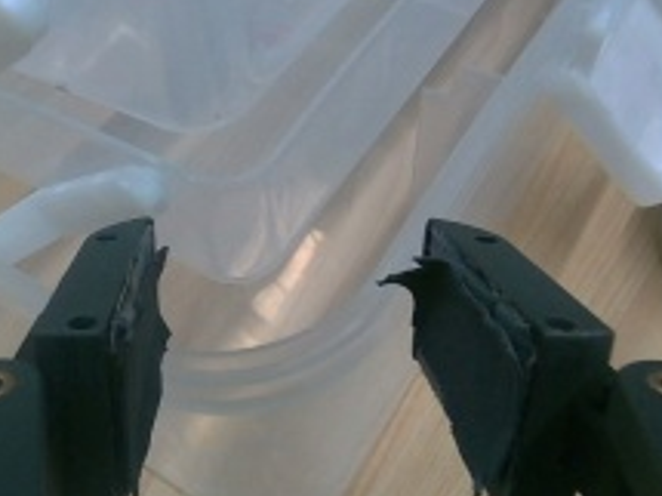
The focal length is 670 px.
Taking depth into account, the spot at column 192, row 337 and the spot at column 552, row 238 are 13.6 cm apart.
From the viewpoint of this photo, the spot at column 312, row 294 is 24.2 cm away.
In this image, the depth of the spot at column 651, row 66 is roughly 20.2 cm.
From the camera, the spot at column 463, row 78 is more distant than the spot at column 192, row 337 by 8.3 cm.
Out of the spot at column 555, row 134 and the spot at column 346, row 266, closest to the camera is the spot at column 346, row 266.
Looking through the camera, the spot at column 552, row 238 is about 25.7 cm away.
